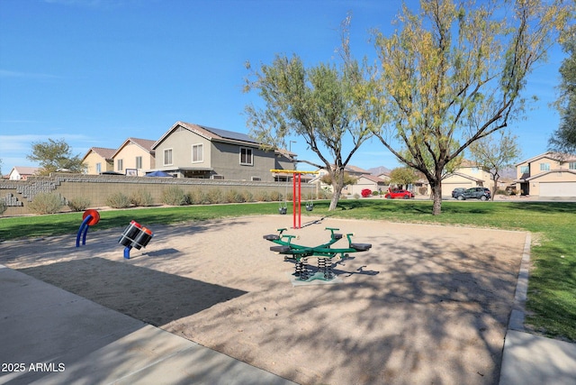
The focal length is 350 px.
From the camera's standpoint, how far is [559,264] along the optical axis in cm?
707

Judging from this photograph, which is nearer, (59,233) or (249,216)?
(59,233)

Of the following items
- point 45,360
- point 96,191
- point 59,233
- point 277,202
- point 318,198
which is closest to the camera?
point 45,360

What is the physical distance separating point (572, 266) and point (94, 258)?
10.1m

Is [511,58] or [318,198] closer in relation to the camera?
[511,58]

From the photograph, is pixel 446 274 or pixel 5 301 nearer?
pixel 5 301

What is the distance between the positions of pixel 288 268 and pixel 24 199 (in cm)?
2354

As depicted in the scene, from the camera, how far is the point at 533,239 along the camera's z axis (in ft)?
35.3

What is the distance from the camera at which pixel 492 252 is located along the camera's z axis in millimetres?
8805

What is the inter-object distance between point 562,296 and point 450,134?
46.7 feet

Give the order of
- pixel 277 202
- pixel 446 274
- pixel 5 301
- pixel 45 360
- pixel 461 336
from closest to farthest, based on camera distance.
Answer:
pixel 45 360 → pixel 461 336 → pixel 5 301 → pixel 446 274 → pixel 277 202

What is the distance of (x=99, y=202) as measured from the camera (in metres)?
26.7

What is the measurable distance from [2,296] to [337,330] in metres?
4.86

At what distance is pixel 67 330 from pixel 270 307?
235 cm

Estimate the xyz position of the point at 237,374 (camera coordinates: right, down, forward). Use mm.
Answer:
(-428, 1530, 2936)

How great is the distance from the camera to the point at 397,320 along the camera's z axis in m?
4.24

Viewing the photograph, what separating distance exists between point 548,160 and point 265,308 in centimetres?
7943

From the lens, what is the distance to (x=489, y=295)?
526cm

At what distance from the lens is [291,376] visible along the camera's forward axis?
296 cm

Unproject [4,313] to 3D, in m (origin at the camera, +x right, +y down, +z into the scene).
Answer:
(-3.52, 1.50, 4.33)

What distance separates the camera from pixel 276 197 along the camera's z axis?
4009 centimetres

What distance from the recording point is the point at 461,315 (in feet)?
14.5

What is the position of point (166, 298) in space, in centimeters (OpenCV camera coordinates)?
(-176, 154, 505)
